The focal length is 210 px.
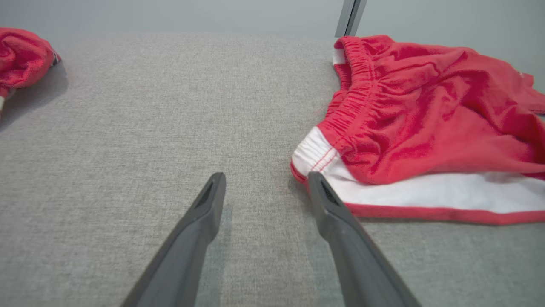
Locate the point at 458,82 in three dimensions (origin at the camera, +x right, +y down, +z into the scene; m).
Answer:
(0.175, -0.076, 0.188)

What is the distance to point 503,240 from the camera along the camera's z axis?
0.122m

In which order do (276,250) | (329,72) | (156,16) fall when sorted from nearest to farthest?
(276,250) → (329,72) → (156,16)

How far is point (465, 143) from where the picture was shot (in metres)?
0.158

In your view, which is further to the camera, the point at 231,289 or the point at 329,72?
the point at 329,72

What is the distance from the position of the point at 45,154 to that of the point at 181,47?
0.610 feet

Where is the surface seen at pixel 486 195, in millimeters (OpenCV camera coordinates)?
(143, 22, 133)

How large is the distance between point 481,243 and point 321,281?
0.339ft

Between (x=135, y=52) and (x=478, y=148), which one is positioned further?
(x=135, y=52)

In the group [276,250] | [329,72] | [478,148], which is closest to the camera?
[276,250]

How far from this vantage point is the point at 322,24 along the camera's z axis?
1.895 feet

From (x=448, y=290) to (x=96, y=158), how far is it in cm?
22.2

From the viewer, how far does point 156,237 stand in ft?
0.357

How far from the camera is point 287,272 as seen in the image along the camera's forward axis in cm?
10.5

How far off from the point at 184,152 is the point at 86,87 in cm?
13.5

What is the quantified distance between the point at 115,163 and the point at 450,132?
25.2cm

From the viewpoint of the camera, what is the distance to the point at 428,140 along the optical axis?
0.504 ft

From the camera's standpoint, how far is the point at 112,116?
0.526 feet

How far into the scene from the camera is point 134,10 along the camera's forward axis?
509 mm

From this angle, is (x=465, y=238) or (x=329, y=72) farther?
(x=329, y=72)

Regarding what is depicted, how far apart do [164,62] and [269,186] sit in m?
0.193

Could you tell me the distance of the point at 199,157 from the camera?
0.140 m

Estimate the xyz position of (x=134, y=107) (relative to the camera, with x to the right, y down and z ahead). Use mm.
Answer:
(-113, -46, 168)
